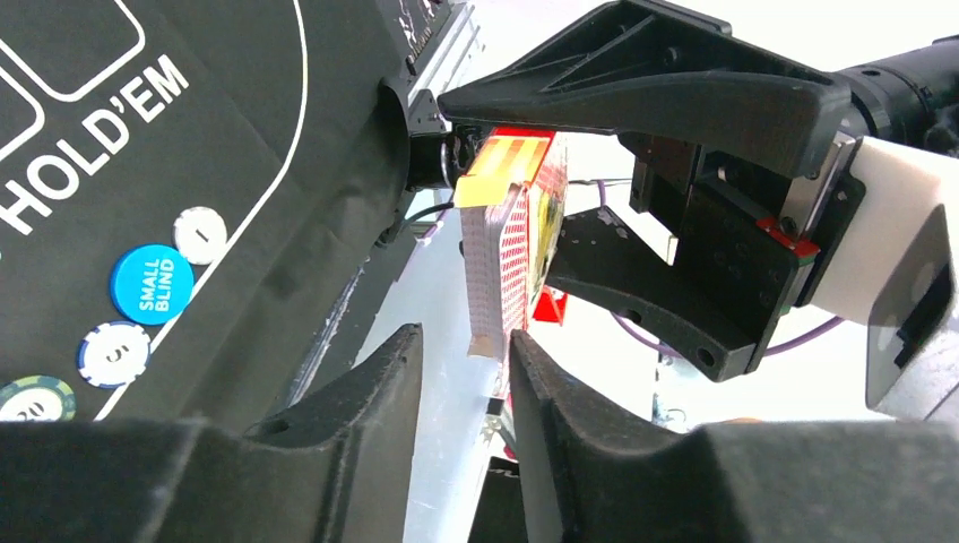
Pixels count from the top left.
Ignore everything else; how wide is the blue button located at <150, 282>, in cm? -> That'd be about 4.8cm.
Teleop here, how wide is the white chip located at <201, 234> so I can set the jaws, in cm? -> I'd say 3.9cm.
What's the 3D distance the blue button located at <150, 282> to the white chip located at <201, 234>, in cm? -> About 4.8cm.
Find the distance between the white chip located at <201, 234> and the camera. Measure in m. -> Its depth is about 0.333m.
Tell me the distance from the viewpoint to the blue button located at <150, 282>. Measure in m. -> Close to 0.301m.
